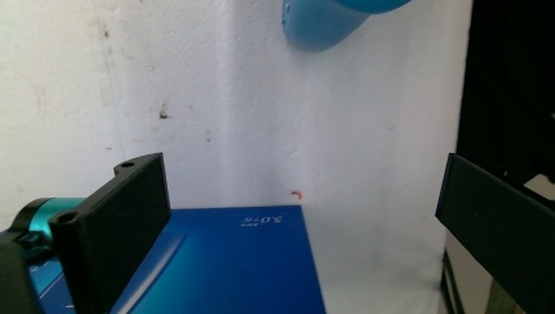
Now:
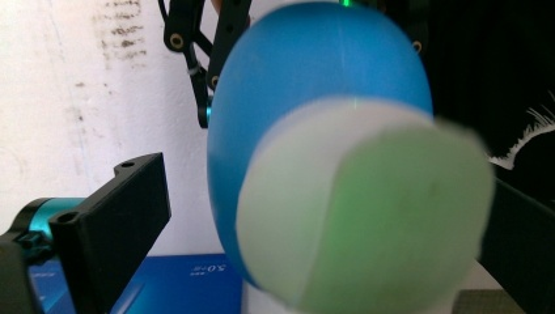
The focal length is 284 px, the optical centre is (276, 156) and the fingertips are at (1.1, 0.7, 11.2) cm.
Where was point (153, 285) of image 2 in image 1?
[196, 238]
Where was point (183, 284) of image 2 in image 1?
[232, 236]
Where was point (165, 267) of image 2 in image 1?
[209, 219]
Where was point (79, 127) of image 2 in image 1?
[104, 46]
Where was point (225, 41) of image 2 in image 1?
out of view
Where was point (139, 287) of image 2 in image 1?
[179, 239]
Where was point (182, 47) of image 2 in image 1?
out of view
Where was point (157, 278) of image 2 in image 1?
[201, 229]
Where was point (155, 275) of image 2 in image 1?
[197, 226]
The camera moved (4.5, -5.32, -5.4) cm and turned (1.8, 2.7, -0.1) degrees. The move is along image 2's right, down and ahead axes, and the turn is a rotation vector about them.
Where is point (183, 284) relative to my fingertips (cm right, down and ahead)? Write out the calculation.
Same point in image 1: (232, 236)
Lens distortion: small
With the camera's turn undone = (232, 236) rotated by (-1.8, -2.7, 0.1) degrees = (218, 246)
Disparity in y = 246 - 284 = -38 px
Pixels from centre = 246 - 156 = 90 px
Depth = (focal length × move down - pixels from centre × move ahead) / disparity = (284 × (-5.32) - 90 × (-5.4)) / (-38) = (-1510.88 - (-486)) / (-38) = -1024.88 / (-38) = 27.0 cm
Right of the camera = (x - centre x) × depth / focal length = (183 - 276) × 27.0 / 284 = -8.8 cm
Down from the camera = (y - centre y) × depth / focal length = (284 - 156) × 27.0 / 284 = 12.2 cm
From the fingertips = (right, down, depth) - fingertips = (-8.8, 12.2, 27.0) - (1.1, 0.7, 11.2) = (-9.9, 11.5, 15.8) cm
If I closed now, would that point be between the fingertips? no
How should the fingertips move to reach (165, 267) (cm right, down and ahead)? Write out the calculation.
Same point in image 1: (209, 219)
Lens distortion: small
With the camera's turn undone = (209, 219) rotated by (-1.8, -2.7, 0.1) degrees = (194, 229)
Disparity in y = 229 - 267 = -38 px
Pixels from centre = 229 - 156 = 73 px
Depth = (focal length × move down - pixels from centre × move ahead) / disparity = (284 × (-5.32) - 73 × (-5.4)) / (-38) = (-1510.88 - (-394.2)) / (-38) = -1116.68 / (-38) = 29.4 cm
Right of the camera = (x - centre x) × depth / focal length = (165 - 276) × 29.4 / 284 = -11.5 cm
Down from the camera = (y - centre y) × depth / focal length = (267 - 156) × 29.4 / 284 = 11.5 cm
From the fingertips = (right, down, depth) - fingertips = (-11.5, 11.5, 29.4) - (1.1, 0.7, 11.2) = (-12.6, 10.8, 18.2) cm
If I closed now, would that point be between the fingertips? no
